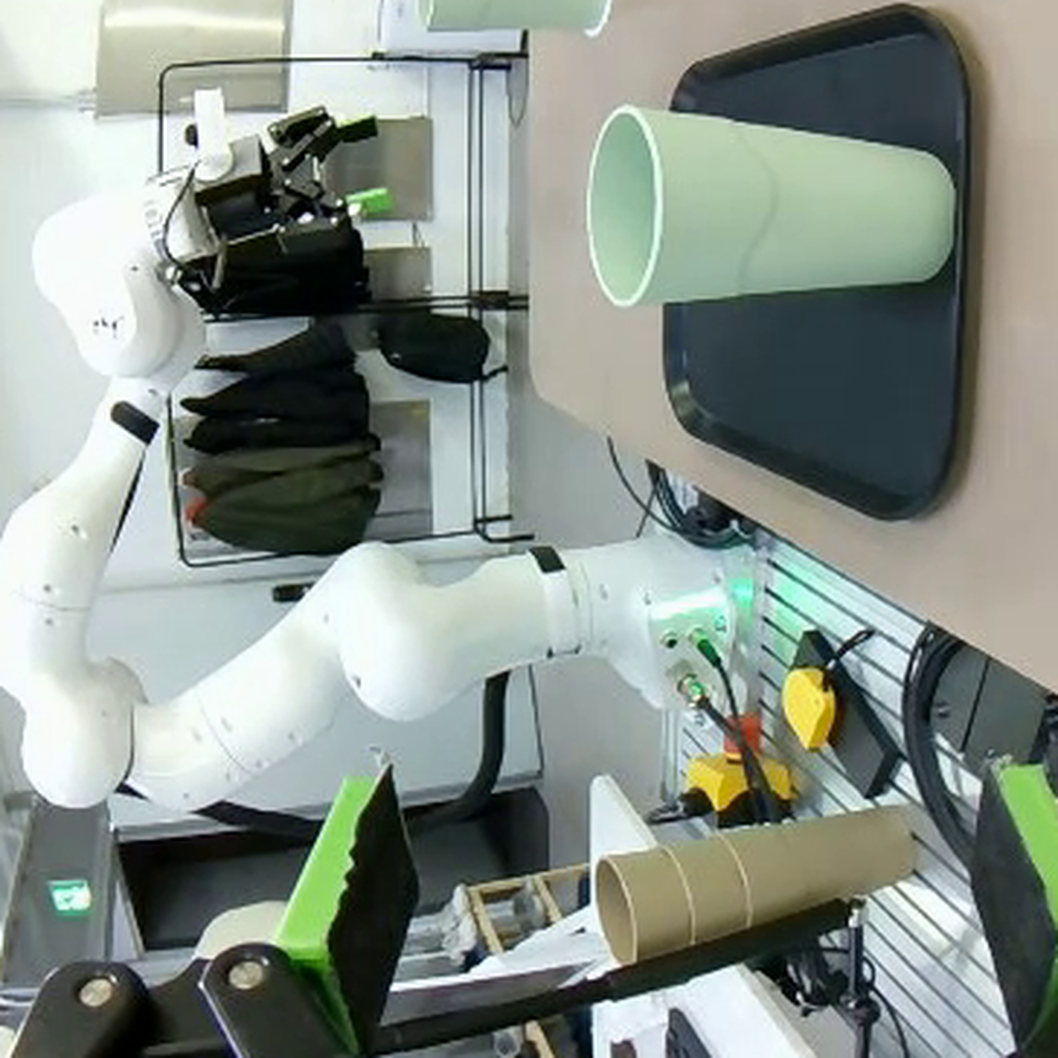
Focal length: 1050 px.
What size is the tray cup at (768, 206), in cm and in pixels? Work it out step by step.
Physical span ≈ 17.2 cm
Opposite edges: (588, 206), (954, 206)
Apparent span = 954 − 588 = 366 px
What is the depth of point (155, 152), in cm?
380.7
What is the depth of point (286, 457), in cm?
384.1
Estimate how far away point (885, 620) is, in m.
0.817
